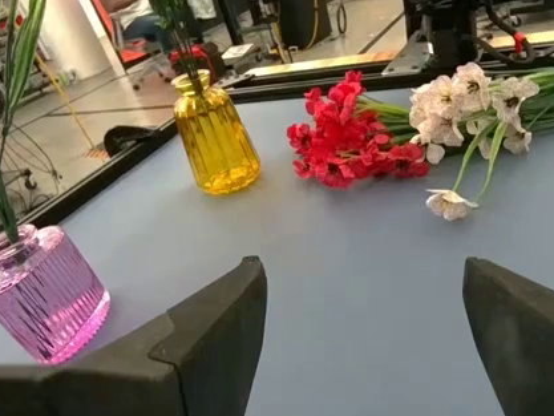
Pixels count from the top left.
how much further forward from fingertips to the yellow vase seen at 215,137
296 mm
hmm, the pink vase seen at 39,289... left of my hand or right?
left
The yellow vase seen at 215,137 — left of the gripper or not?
yes
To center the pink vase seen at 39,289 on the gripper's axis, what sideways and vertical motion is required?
191 mm to the left, 87 mm down
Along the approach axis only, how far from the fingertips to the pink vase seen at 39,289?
134 mm
